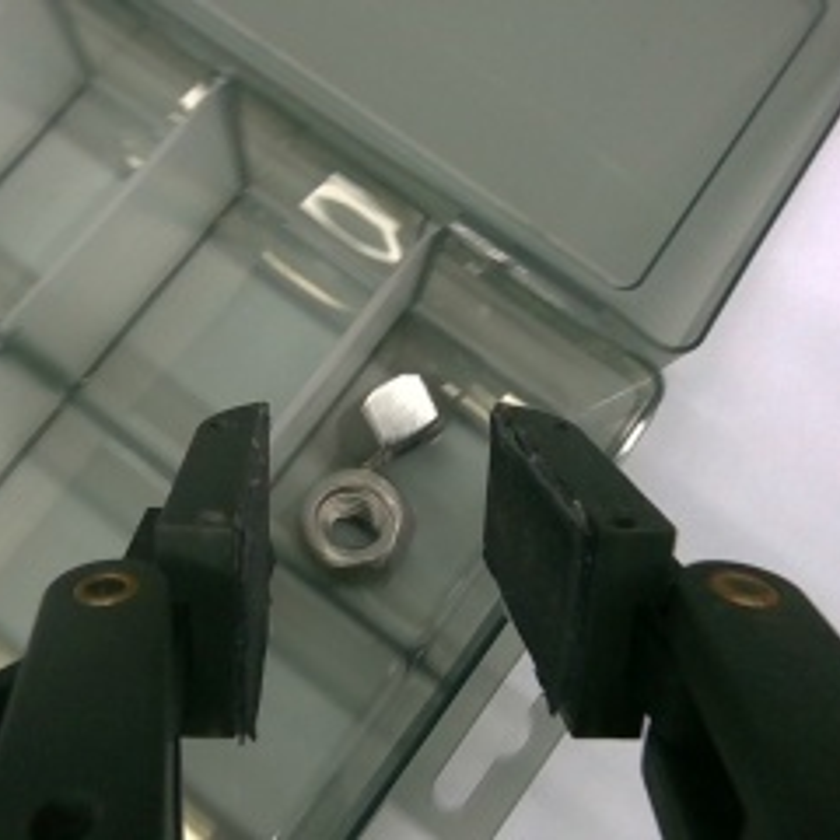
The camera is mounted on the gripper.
Q: How wide is the silver nut at pixel x=358, y=523 from the gripper's point of view? A rough figure will do.
A: 22 millimetres
